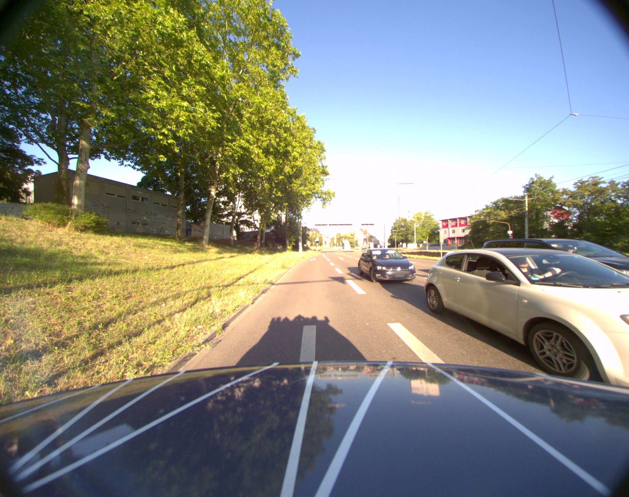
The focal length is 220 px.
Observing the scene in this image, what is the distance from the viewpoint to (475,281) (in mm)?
4054

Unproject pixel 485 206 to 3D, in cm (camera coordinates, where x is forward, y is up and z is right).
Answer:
(5149, 1036, 3958)

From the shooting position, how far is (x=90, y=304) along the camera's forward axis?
4.95 metres

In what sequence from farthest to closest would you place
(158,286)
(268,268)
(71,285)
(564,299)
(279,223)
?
(279,223), (268,268), (158,286), (71,285), (564,299)

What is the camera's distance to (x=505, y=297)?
3.09 metres

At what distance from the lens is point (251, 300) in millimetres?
6776

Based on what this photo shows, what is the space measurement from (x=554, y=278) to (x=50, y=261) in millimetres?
12580

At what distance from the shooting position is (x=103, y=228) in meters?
11.5

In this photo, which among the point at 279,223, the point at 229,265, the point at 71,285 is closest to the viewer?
the point at 71,285

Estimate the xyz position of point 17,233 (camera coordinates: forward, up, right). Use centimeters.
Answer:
(806, 65, -1087)

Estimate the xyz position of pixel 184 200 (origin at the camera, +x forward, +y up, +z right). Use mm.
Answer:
(31944, 7347, -18930)

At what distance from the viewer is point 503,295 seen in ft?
10.1

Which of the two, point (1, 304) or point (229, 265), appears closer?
point (1, 304)

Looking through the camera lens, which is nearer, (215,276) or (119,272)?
(119,272)

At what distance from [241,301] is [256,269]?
8486 mm

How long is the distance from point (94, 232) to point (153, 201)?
19756mm

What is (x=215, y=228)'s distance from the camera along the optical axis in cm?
3793

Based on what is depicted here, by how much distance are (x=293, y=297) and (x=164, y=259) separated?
833 cm

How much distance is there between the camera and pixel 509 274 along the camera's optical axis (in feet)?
10.5

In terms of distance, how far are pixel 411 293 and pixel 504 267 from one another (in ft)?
15.0

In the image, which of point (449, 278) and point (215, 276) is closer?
point (449, 278)

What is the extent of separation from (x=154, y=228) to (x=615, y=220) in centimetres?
6904

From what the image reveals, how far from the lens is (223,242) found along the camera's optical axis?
119 feet
